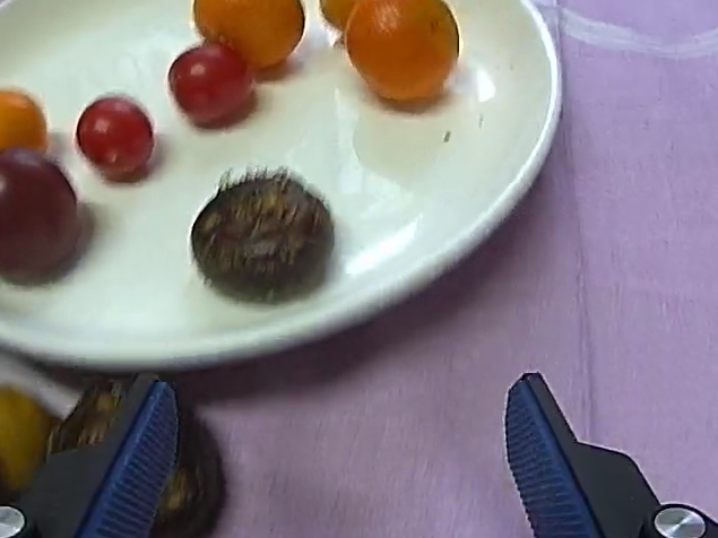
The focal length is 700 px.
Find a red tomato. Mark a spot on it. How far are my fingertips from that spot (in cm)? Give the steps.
Where the fingertips would meet: at (349, 404), depth ~ 12.9 cm
Red tomato: at (210, 81), depth ~ 24.7 cm
Forward = object depth - fingertip depth = 24.7 - 12.9 = 11.8 cm
Right of the fingertips ~ -4.9 cm
Down from the fingertips ~ -8.4 cm
Straight-line distance = sqrt(forward**2 + right**2 + down**2) = sqrt(11.8**2 + (-4.9)**2 + (-8.4)**2) = 15.3 cm
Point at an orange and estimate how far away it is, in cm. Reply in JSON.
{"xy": [248, 5], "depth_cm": 25.7}
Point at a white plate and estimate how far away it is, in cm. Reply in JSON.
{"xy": [417, 189], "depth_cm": 23.1}
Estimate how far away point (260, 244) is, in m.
0.190
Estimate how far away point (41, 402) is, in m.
0.190
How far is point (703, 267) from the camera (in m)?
0.198
